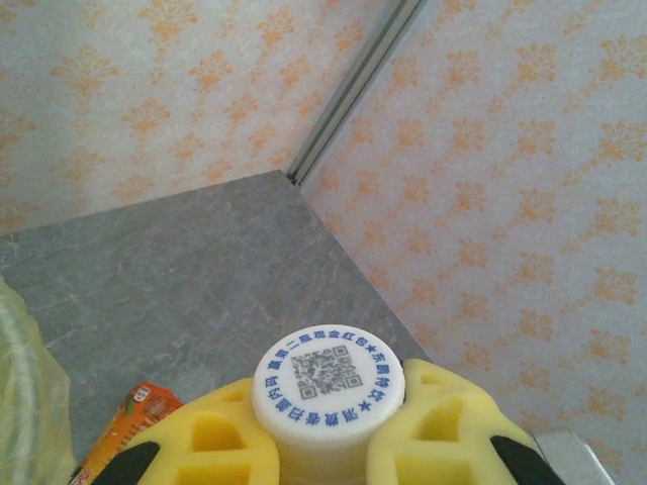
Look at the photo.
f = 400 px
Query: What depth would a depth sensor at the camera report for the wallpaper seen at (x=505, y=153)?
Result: 56.3 cm
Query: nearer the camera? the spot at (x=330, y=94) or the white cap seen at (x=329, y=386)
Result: the white cap seen at (x=329, y=386)
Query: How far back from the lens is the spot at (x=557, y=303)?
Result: 57.9 cm
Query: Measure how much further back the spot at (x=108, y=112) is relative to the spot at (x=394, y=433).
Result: 36.3 cm
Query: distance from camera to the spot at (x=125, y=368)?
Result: 44.6 cm
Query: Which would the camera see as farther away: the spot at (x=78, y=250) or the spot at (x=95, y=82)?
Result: the spot at (x=78, y=250)
